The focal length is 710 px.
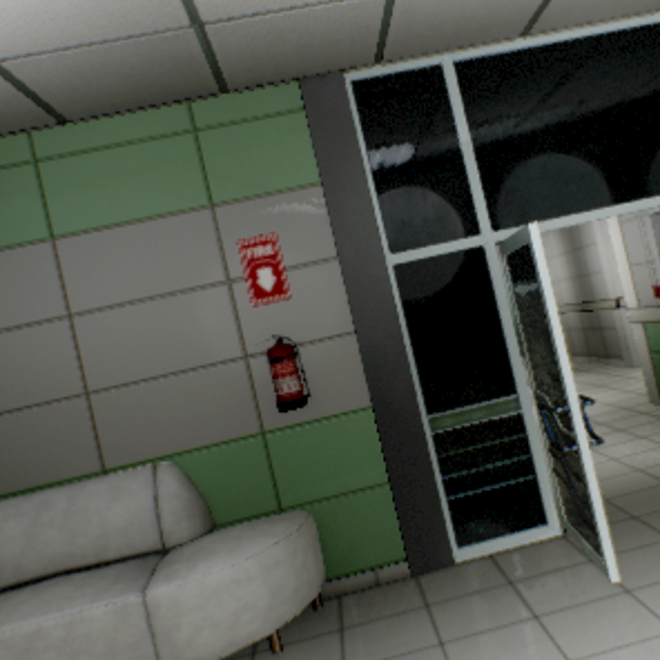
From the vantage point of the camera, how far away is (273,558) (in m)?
4.01

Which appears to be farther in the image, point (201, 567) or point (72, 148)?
point (72, 148)

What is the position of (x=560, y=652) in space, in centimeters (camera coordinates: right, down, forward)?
(106, 146, 321)

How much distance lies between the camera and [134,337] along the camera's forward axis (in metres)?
4.64

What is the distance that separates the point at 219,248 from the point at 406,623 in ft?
8.23

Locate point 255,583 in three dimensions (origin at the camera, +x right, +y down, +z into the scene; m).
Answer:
(-0.38, 1.33, 3.90)

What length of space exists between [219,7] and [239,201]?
4.60 feet

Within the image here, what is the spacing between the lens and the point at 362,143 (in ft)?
15.3

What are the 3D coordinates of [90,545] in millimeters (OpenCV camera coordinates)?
(-1362, 1234, 4334)

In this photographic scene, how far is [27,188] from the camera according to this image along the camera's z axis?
4.64 metres

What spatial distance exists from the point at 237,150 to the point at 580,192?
231cm

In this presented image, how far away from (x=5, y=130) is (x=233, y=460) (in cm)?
246

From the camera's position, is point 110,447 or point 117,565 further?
point 110,447

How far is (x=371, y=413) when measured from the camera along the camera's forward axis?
4649 mm

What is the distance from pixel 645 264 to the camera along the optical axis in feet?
24.2

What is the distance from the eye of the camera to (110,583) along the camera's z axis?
3.95 meters

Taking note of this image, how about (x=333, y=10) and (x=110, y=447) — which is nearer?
(x=333, y=10)

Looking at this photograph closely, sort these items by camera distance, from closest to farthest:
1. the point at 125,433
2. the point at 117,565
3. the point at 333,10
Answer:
1. the point at 333,10
2. the point at 117,565
3. the point at 125,433

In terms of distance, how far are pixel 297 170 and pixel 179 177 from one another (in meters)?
0.75

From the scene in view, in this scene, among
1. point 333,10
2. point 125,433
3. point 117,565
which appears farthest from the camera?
point 125,433

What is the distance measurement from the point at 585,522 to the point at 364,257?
2.10 meters

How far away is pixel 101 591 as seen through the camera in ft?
12.6

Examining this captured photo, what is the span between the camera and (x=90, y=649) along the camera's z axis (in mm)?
3711
